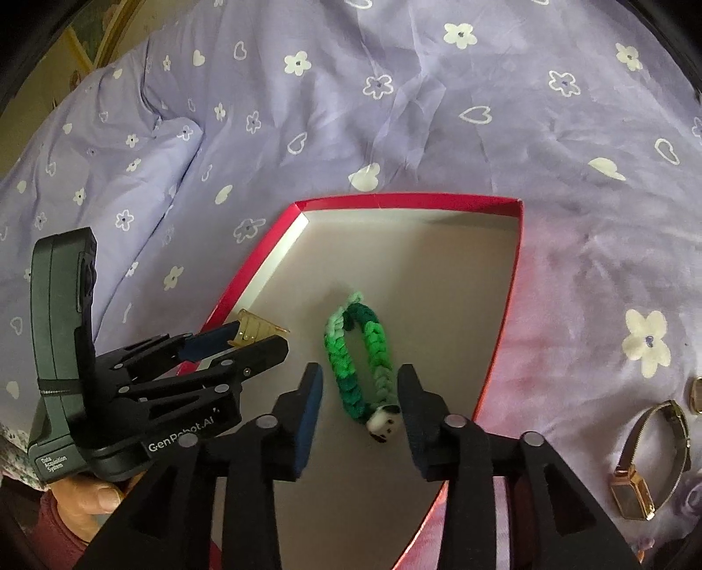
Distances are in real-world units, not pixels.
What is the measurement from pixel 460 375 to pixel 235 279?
0.194 meters

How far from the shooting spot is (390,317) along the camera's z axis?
16.5 cm

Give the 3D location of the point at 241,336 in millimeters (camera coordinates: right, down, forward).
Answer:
(-78, 24, 172)

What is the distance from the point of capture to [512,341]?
0.126 metres

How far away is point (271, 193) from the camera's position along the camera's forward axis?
308 mm

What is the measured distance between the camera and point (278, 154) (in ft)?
1.130

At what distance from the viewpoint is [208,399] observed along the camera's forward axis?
0.095 m

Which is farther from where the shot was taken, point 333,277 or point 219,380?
point 333,277

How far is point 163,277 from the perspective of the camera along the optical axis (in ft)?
1.074

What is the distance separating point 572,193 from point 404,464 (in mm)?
212

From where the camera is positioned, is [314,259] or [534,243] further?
[314,259]

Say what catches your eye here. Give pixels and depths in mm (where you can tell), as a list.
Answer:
- white bead [383,423]: 118 mm
- bracelet [360,355]
- gold watch [650,461]

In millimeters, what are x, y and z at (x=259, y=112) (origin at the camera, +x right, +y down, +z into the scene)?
(-166, -322, 357)

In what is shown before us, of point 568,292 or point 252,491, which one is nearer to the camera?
point 252,491

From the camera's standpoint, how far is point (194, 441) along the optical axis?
0.065m

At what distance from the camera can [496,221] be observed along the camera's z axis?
15.5 centimetres

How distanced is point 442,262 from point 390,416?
102mm

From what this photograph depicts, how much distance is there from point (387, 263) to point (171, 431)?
16.5cm
